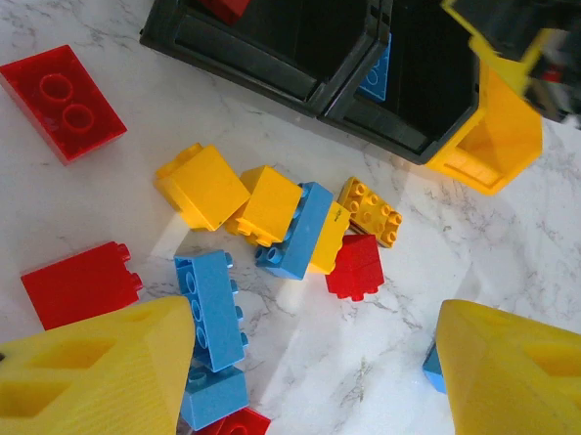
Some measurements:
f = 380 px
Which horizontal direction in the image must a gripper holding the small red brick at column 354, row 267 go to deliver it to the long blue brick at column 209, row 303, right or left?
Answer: Left
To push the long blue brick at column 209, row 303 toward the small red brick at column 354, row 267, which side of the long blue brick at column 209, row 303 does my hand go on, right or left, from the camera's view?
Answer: Left
